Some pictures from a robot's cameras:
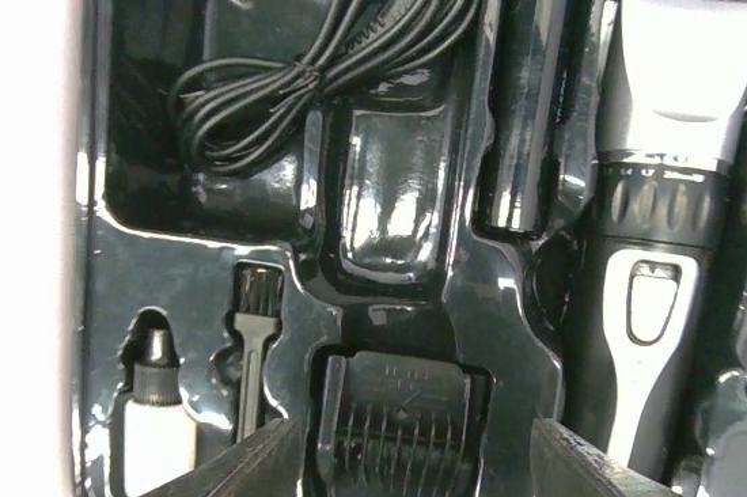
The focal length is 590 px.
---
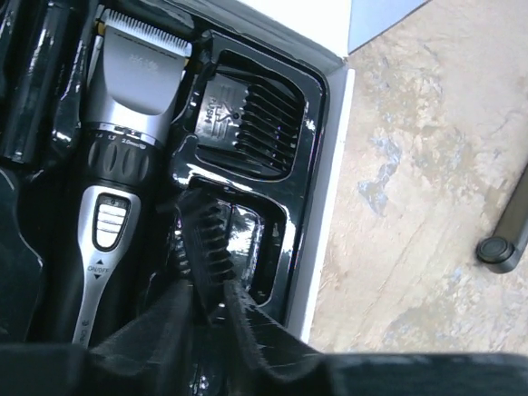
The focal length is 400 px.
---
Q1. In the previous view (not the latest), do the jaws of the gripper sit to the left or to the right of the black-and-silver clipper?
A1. left

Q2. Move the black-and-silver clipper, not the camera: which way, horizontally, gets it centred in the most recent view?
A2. right

